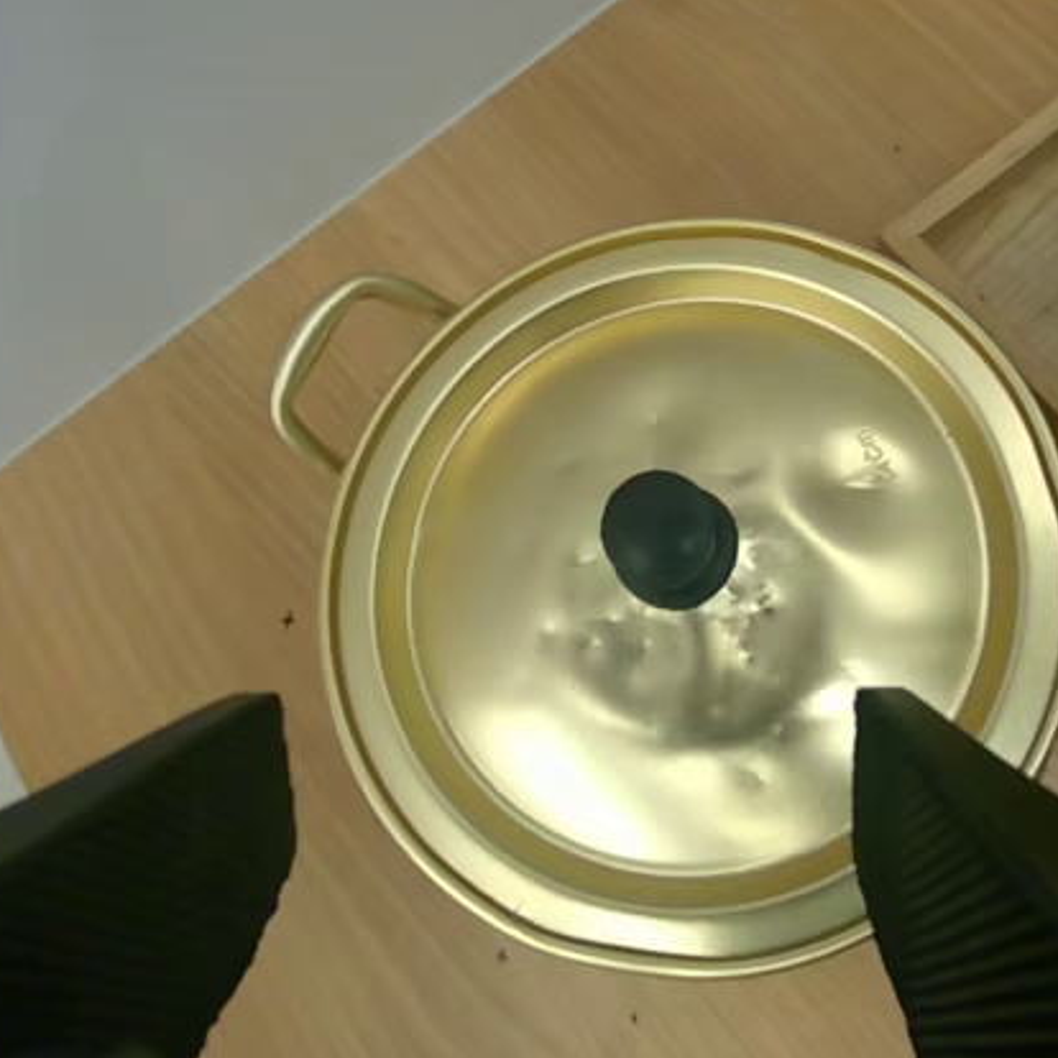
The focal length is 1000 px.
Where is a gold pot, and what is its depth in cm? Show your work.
Position in the image: (343, 614)
Endpoints: (409, 858), (975, 325)
Apparent span = sqrt((975 - 409)**2 + (858 - 325)**2) = 777 px
Real span ~ 17.0 cm
Distance from the camera = focal length * real span / apparent span = 1000 * 17.0 / 777 = 21.9 cm
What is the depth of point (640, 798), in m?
0.21
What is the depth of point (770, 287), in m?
0.24
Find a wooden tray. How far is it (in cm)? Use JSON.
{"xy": [1041, 256], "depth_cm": 29.7}
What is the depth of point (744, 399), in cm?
23.2
